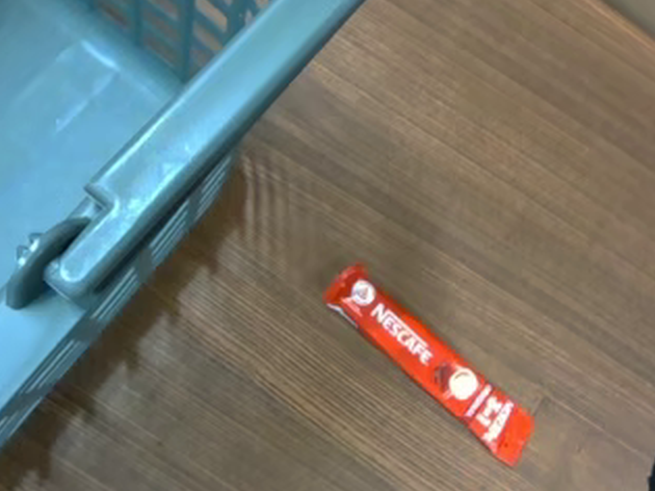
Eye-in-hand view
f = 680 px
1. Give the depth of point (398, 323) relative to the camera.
Approximately 42.5 cm.
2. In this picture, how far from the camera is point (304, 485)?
Approximately 40.4 cm.
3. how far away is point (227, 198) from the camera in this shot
Approximately 43.7 cm.
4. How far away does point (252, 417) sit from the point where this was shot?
Approximately 40.8 cm.
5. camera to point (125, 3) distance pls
Approximately 38.3 cm.
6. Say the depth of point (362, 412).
Approximately 41.9 cm.
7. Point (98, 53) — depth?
Approximately 42.1 cm.
